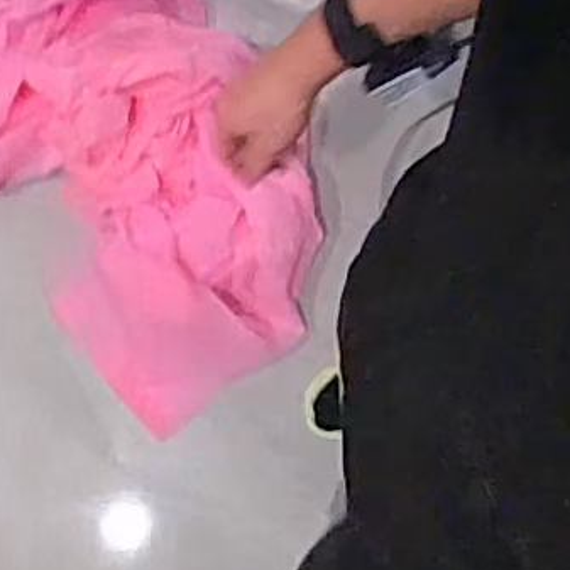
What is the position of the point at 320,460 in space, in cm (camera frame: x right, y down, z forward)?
(4.8, 24.4, 137.4)

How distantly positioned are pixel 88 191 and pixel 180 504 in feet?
1.49

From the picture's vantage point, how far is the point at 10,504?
1368mm

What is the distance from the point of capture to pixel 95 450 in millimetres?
1303

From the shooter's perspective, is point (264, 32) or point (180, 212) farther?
point (264, 32)

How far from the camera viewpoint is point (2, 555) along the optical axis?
1.38 metres

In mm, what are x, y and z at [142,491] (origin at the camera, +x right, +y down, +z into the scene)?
(-195, 277, 1320)

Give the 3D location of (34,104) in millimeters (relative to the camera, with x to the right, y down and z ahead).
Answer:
(-350, -252, 1290)

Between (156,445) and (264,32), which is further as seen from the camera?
(264,32)

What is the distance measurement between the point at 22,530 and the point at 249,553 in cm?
31.8

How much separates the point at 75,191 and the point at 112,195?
0.174 ft

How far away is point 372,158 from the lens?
142.1 centimetres

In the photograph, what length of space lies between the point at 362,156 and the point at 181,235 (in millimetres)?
306

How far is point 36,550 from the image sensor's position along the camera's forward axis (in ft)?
4.41

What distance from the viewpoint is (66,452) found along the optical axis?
4.282ft

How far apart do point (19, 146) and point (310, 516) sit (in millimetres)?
659

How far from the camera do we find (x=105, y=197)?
1341 millimetres

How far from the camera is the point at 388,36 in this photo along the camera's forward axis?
57.7cm

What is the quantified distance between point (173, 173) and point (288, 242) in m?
0.19

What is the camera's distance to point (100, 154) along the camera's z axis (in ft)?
4.26
